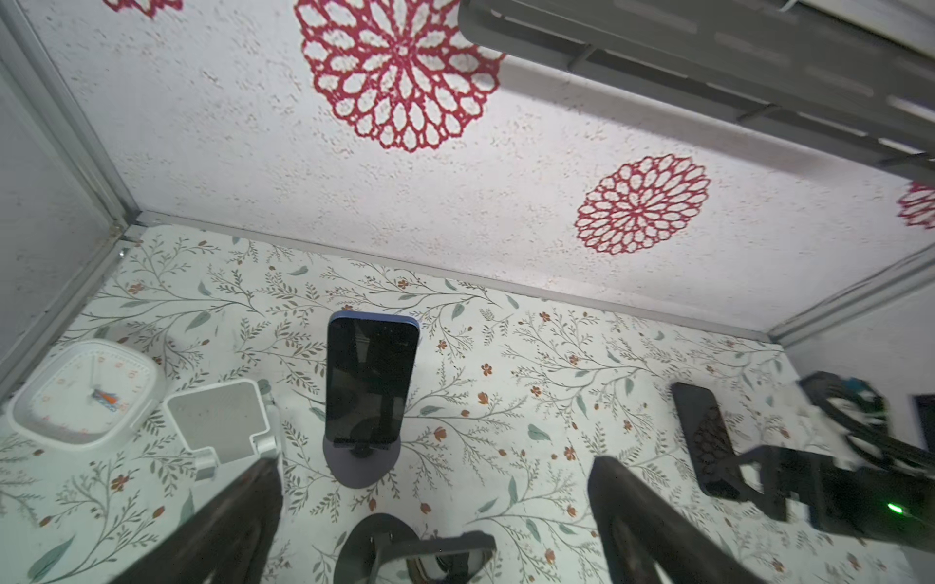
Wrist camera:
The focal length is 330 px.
Going 90 mm along the direction the fingers point: short of the clock at (84, 399) still?
Yep.

Which way is the clock at (84, 399) from the fingertips, left or right, and how far?
Left: 341 mm.

